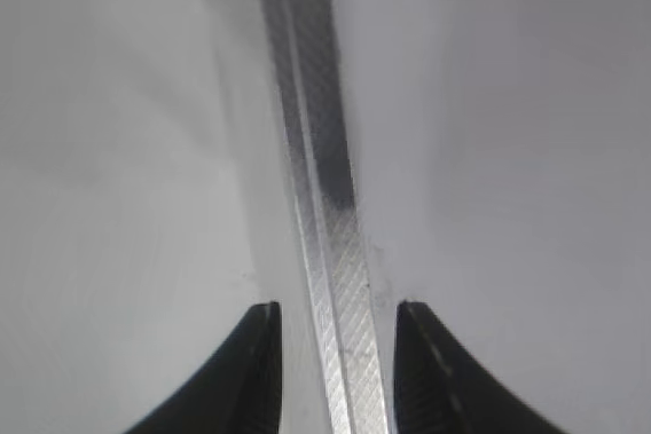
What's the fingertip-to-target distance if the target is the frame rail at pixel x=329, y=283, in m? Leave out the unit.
0.048
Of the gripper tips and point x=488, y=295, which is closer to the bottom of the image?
the gripper tips
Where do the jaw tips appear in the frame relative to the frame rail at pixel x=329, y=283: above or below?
below
